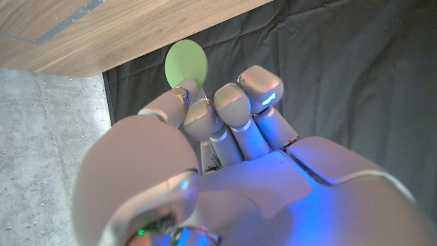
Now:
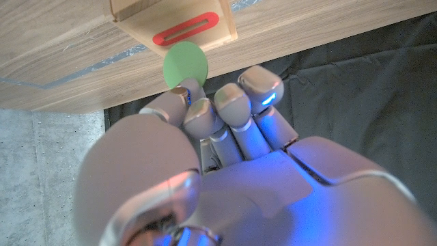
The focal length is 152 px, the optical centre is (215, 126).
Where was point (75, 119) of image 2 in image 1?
[77, 82]
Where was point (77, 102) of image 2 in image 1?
[73, 63]
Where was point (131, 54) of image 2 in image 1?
[103, 0]
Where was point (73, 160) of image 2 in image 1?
[79, 119]
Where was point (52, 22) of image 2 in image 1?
out of view
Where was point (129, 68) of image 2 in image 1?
[108, 19]
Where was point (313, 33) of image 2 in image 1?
out of view
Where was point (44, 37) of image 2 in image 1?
out of view
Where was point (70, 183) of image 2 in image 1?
[80, 139]
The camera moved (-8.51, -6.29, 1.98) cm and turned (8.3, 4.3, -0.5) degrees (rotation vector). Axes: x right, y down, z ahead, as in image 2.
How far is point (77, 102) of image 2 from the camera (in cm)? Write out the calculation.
Match in image 1: (73, 63)
Lens distortion: small, but non-square pixels can throw off triangulation
Estimated depth ≈ 52.3 cm
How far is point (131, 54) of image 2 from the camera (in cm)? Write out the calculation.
Match in image 1: (103, 0)
Lens distortion: small, but non-square pixels can throw off triangulation
Estimated depth ≈ 31.7 cm
